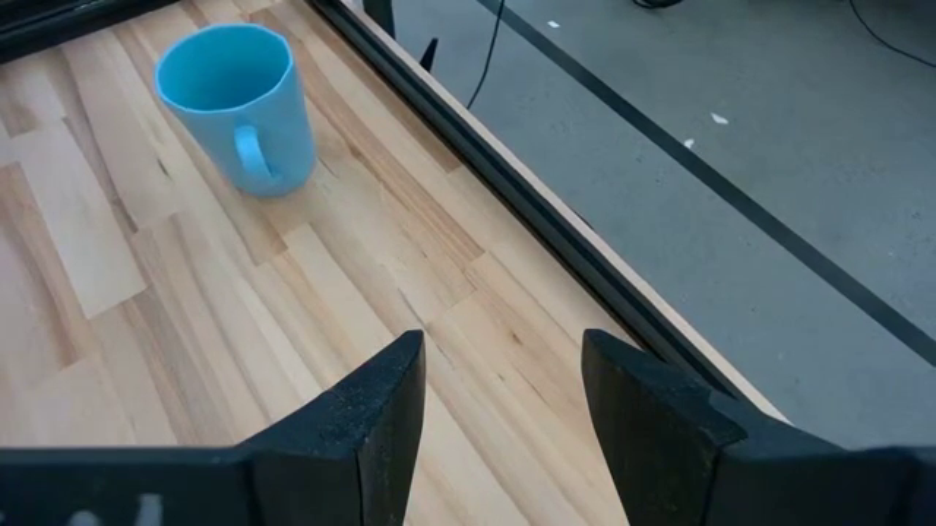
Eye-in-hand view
| hand-cam up/down offset from the tool axis to the blue mug @ (228, 86) | up 5.7 centimetres |
| hand lateral shift for the blue mug @ (228, 86) | left 19.4 centimetres |
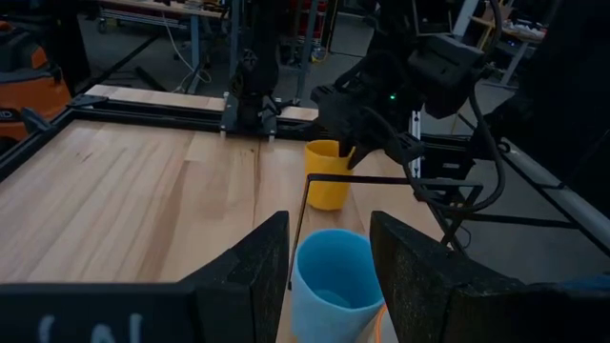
| hand-cam up/down offset from the tool axis to the light blue mug @ (346, 280) | down 17.0 centimetres |
| hand lateral shift for the light blue mug @ (346, 280) | right 3.2 centimetres |
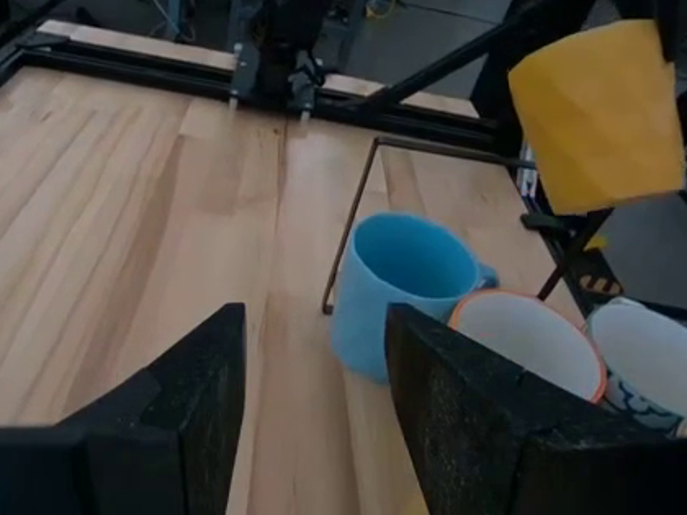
| hand lateral shift for the blue mug @ (409, 265) | right 9.2 centimetres |
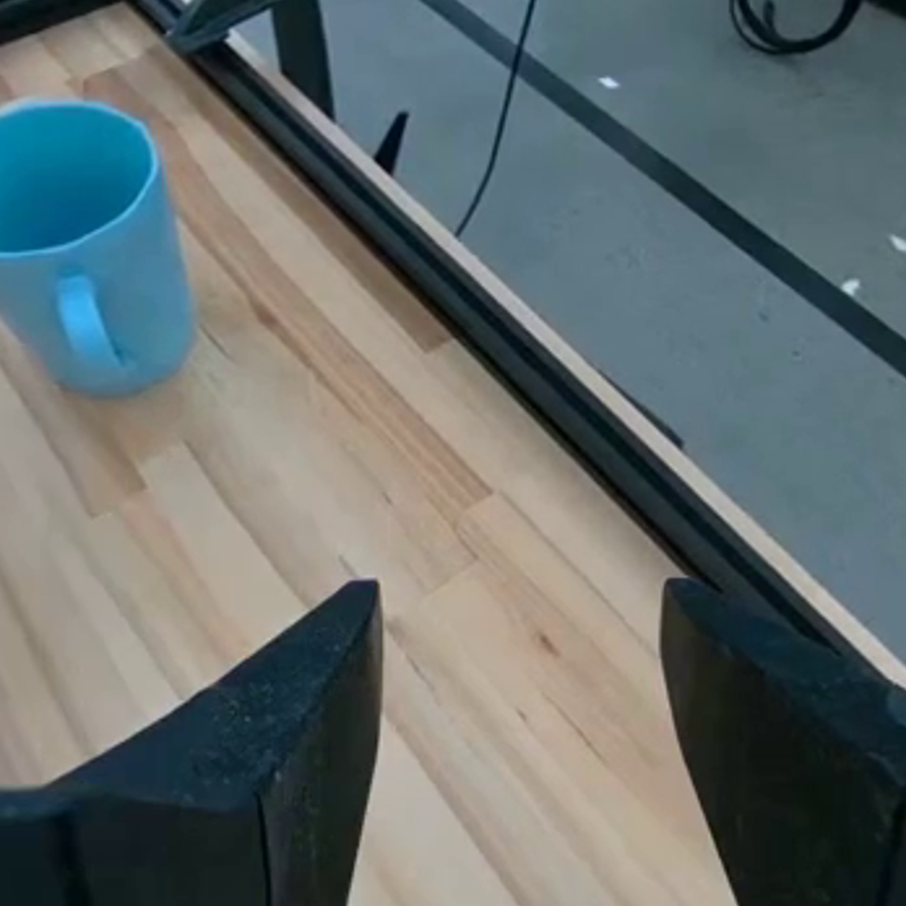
| hand lateral shift for the blue mug @ (45, 201) | left 19.3 centimetres |
